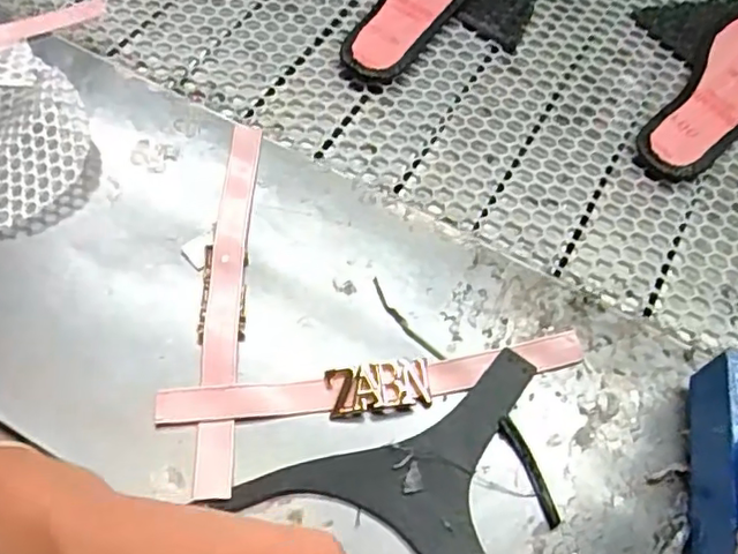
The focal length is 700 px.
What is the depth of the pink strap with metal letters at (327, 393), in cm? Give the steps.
Opposite edges: (155, 415), (582, 353)
Real span ≈ 25.4 cm
Apparent span = √((582 − 155)² + (415 − 353)²) = 431 px
Depth = focal length × real span / apparent span = 700 × 25.4 / 431 = 41.3 cm
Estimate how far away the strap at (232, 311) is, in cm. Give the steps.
Opposite edges: (241, 124), (208, 498)
Real span ≈ 23.4 cm
Apparent span = √((241 − 208)² + (498 − 124)²) = 375 px
Depth = focal length × real span / apparent span = 700 × 23.4 / 375 = 43.7 cm
